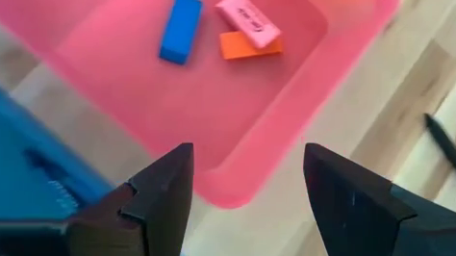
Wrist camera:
If grasping right here misses the blue eraser at (180, 27), was the gripper too far to the left or right in the camera view? Return JSON. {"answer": "right"}
From the camera's view, if a tape measure were pulled out from the gripper to reach the blue eraser at (180, 27), which way would it extend, right or left? Return JSON. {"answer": "left"}
